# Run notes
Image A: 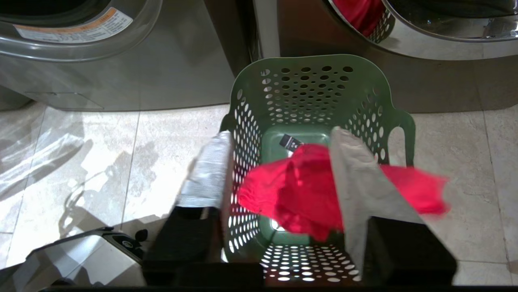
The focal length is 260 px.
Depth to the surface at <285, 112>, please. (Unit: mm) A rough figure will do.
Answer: 642mm.
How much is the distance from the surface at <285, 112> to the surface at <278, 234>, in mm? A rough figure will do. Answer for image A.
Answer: 300mm.
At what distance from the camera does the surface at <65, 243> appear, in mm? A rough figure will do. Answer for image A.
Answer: 474mm.
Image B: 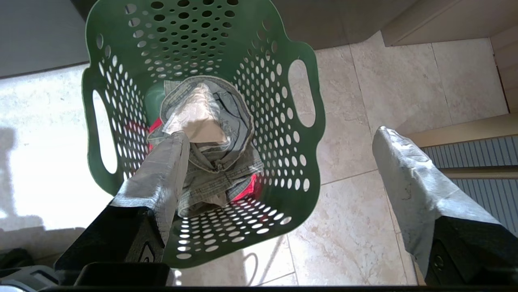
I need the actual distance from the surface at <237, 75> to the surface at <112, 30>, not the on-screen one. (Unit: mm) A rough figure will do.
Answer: 258mm.
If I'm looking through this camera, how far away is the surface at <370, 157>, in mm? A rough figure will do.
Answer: 760mm.
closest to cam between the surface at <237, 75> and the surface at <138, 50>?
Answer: The surface at <138, 50>.
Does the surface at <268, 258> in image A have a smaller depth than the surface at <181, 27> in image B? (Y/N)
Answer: N.
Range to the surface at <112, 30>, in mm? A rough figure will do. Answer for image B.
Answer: 369mm.
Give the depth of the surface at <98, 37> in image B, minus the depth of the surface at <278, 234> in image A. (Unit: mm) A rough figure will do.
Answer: -297mm.
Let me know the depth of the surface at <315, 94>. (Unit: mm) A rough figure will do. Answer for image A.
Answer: 560mm.
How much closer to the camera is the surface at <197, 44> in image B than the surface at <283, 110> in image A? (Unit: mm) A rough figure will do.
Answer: 137mm.
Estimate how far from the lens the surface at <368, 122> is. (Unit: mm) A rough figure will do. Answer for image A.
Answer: 496mm.
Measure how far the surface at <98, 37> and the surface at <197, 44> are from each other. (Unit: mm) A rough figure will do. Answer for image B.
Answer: 181mm.
